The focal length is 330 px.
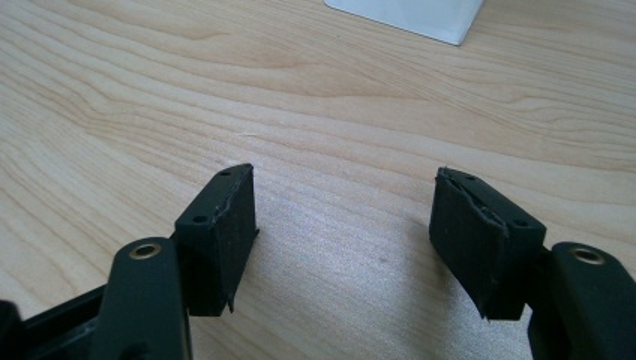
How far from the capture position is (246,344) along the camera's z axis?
8.7 cm

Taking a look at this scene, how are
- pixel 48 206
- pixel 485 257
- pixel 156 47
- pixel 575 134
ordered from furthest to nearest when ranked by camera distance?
pixel 156 47, pixel 575 134, pixel 48 206, pixel 485 257

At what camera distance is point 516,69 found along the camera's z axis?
0.16m

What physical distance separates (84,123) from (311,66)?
0.10 meters

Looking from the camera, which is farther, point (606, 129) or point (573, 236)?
point (606, 129)

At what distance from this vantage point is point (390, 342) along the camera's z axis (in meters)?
0.09

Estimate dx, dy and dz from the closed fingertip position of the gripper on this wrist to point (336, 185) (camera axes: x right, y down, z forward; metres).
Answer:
(-0.002, -0.005, 0.005)

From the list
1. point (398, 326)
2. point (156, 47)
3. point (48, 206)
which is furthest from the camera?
point (156, 47)

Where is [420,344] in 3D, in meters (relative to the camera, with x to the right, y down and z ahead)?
(0.028, 0.045, 0.088)

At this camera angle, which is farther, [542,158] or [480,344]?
[542,158]

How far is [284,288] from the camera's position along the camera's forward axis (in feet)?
0.32

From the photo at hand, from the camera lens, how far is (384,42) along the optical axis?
169 mm

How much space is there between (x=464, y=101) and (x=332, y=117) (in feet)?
0.20

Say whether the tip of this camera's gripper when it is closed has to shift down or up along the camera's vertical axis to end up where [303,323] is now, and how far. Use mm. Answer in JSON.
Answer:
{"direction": "down", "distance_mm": 33}

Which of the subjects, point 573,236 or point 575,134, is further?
point 575,134

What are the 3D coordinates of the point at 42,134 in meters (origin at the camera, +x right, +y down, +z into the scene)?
(-0.110, -0.018, 0.129)

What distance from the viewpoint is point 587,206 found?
0.11 m

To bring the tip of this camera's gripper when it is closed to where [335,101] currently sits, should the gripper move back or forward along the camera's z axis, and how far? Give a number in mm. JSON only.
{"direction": "forward", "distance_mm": 30}

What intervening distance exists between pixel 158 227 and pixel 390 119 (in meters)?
0.10

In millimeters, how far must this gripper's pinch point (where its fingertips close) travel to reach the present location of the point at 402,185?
23

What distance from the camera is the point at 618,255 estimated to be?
0.339 feet

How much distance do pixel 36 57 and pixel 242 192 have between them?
0.15 meters

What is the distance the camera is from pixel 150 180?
11.7cm

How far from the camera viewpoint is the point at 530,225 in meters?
0.06

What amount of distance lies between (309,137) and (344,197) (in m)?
0.03

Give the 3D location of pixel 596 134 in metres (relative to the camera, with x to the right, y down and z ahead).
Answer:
(0.115, -0.019, 0.134)

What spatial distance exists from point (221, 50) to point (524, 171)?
14.6 cm
